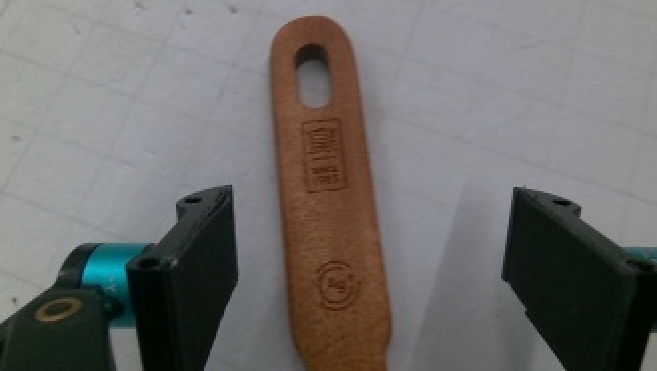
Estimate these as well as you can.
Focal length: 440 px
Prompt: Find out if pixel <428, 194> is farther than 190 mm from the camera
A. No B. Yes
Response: A

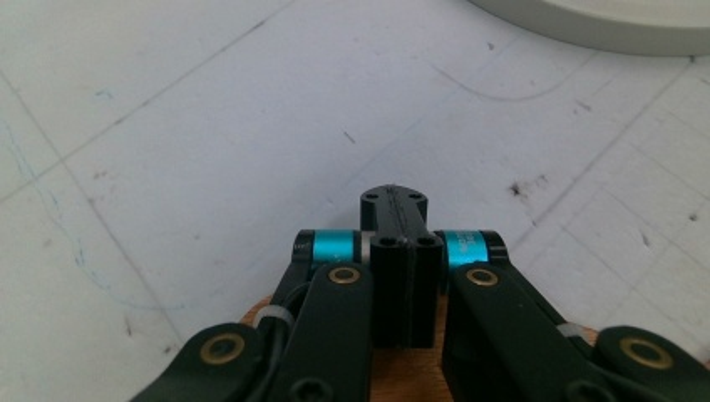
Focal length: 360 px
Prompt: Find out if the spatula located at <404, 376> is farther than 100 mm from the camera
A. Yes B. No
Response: B

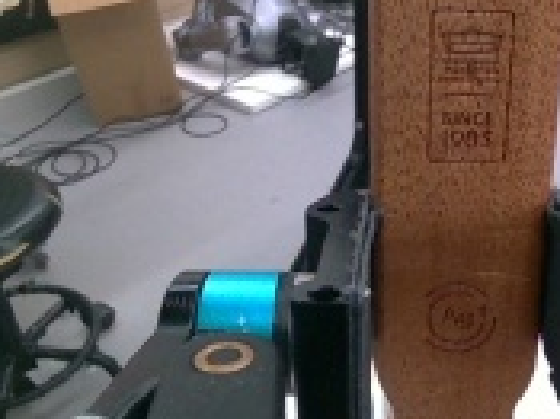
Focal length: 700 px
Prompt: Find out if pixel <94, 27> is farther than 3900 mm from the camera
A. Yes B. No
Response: B

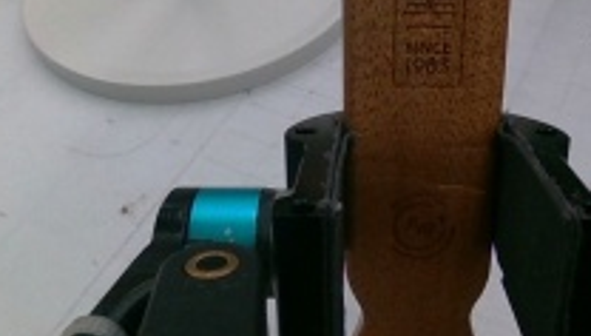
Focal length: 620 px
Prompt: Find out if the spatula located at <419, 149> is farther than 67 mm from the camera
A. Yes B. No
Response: A

